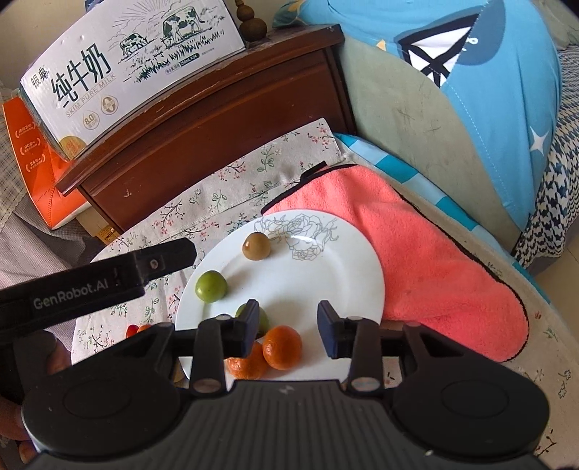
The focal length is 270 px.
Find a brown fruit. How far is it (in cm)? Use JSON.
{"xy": [256, 246], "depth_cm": 26.6}
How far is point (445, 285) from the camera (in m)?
0.17
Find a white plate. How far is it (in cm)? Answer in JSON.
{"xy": [336, 266], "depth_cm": 23.3}
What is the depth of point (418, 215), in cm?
21.6
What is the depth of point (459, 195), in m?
0.24
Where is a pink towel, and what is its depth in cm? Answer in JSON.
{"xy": [415, 260], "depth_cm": 20.0}
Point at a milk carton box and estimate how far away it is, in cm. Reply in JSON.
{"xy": [134, 68], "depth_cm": 28.8}
